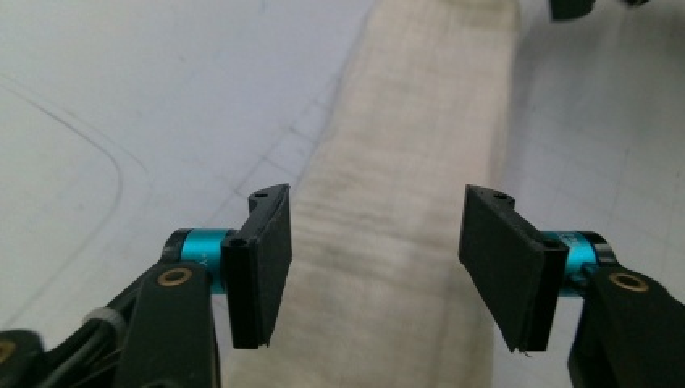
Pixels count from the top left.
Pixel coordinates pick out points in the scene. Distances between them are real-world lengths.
- est. distance the spot at pixel [256, 275] to the spot at pixel [256, 109]: 10.8 centimetres.
- the spot at pixel [79, 29] distance to camera: 17.0 centimetres.
- the spot at pixel [496, 212] depth from viewpoint: 8.2 centimetres.
- further back: the spot at pixel [256, 275] or the spot at pixel [367, 274]: The spot at pixel [367, 274].
- the spot at pixel [256, 109] distance to camera: 15.8 centimetres.
- distance from camera to the spot at pixel [396, 59]: 18.0 centimetres.
- range to the spot at pixel [608, 42]: 19.9 centimetres.
